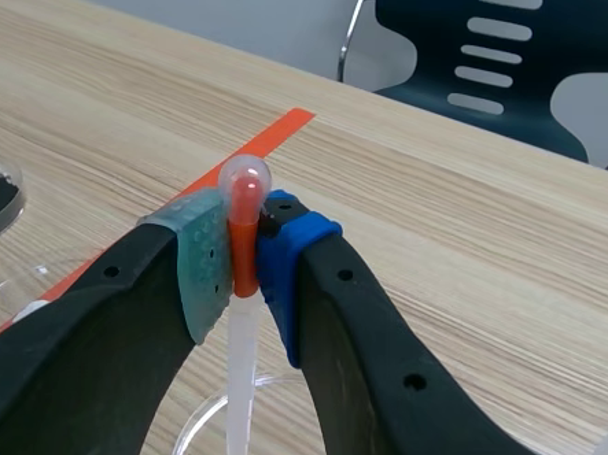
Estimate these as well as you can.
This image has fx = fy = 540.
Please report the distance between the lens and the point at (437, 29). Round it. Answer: around 0.96 m
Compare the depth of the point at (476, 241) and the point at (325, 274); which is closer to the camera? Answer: the point at (325, 274)
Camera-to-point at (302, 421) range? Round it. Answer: around 0.23 m
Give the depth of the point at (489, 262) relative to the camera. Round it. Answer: around 0.31 m
